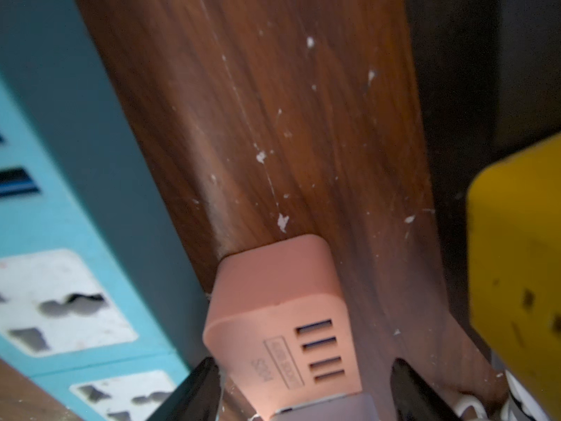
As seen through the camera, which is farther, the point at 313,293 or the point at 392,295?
the point at 392,295

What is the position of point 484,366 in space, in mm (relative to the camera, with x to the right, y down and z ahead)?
(166, 119, 176)

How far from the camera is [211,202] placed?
0.289 ft

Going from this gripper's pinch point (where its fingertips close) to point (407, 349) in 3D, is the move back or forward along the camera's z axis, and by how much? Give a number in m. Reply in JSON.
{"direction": "forward", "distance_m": 0.059}

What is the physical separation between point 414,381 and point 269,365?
0.051 meters

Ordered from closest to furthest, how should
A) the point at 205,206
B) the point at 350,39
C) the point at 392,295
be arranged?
the point at 350,39 < the point at 205,206 < the point at 392,295

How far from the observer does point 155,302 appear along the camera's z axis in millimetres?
75

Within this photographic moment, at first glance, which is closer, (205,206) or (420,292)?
(205,206)

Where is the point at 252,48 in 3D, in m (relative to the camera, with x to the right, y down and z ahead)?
(-0.007, -0.041, 0.065)

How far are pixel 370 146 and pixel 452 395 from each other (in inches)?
9.58

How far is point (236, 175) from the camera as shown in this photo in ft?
0.273

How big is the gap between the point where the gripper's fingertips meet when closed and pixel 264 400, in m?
0.031

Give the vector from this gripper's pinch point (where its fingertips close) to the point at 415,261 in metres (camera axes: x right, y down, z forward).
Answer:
(0.059, -0.028, 0.016)

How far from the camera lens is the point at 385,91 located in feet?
0.235

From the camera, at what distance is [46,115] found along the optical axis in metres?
0.050

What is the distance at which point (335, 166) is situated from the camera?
0.274ft

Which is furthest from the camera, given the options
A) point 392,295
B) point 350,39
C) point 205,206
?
point 392,295

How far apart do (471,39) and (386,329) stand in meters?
0.140

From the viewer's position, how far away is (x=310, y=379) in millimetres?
96

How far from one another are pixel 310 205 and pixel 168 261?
0.054 m

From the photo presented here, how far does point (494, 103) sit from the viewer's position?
47 mm

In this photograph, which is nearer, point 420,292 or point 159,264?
point 159,264

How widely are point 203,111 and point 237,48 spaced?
0.75 inches

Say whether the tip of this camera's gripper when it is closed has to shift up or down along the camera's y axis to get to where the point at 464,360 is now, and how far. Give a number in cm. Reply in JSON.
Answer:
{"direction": "down", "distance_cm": 5.7}

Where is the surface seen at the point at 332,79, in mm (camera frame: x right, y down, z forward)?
(16, -37, 69)

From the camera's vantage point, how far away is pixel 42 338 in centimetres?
7.5
